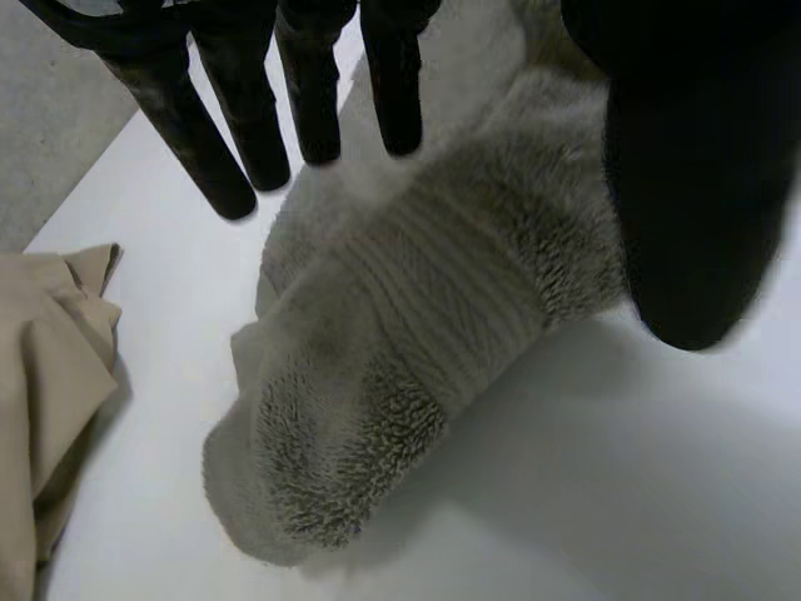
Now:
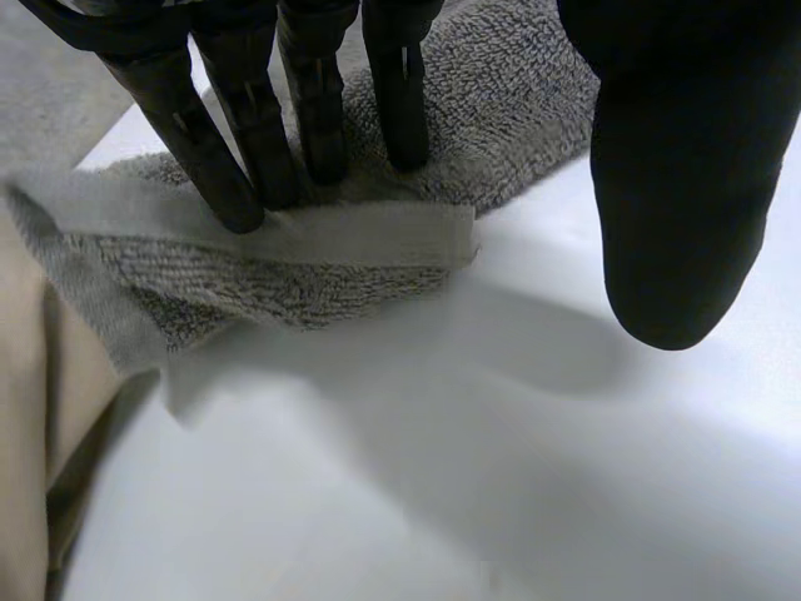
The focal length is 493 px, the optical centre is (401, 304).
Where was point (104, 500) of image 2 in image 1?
[84, 501]
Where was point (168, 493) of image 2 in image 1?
[132, 497]
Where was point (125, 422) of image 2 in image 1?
[103, 435]
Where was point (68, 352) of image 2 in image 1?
[48, 380]
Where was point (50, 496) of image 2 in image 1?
[39, 499]
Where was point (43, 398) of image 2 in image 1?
[28, 420]
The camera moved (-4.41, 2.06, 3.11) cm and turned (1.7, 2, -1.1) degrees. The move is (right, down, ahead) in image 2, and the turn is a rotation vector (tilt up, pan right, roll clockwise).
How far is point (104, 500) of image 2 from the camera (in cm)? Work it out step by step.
In image 1: (84, 501)
Lens distortion: small
Without the rotation = (84, 501) rotated by (-1.7, -2, 1.1) degrees = (51, 517)
Shift in x = 51 − 104 = -53 px
Pixels from centre = 51 − 401 = -350 px
Depth = (focal length × move right − pixels from centre × move ahead) / shift = (493 × (-4.41) − (-350) × 3.11) / (-53) = (-2174.13 − (-1088.5)) / (-53) = -1085.63 / (-53) = 20.5 cm
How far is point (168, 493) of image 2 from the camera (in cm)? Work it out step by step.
In image 1: (132, 497)
Lens distortion: small
Without the rotation = (132, 497) rotated by (-1.7, -2, 1.1) degrees = (102, 513)
Shift in x = 102 − 168 = -66 px
Pixels from centre = 102 − 401 = -299 px
Depth = (focal length × move right − pixels from centre × move ahead) / shift = (493 × (-4.41) − (-299) × 3.11) / (-66) = (-2174.13 − (-929.89)) / (-66) = -1244.24 / (-66) = 18.9 cm
